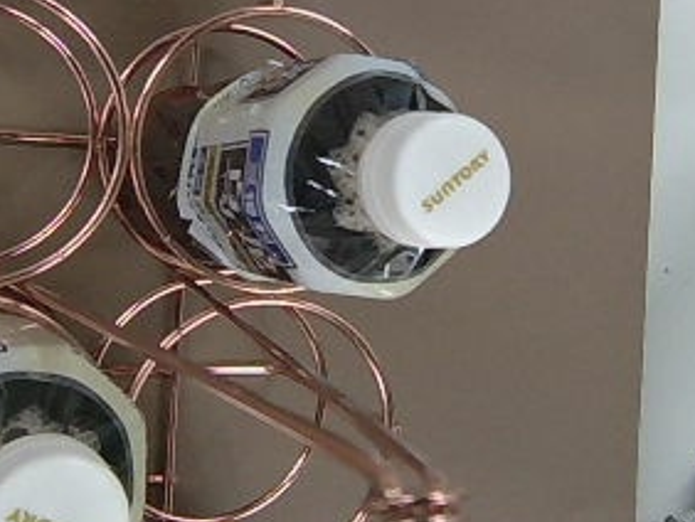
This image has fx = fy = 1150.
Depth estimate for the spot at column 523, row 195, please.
It's 19.9 in away.
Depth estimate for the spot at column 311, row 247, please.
It's 11.1 in away.
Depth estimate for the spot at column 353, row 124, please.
It's 11.0 in away.
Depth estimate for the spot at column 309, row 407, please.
It's 18.8 in away.
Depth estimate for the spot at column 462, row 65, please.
It's 19.2 in away.
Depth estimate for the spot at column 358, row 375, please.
It's 19.0 in away.
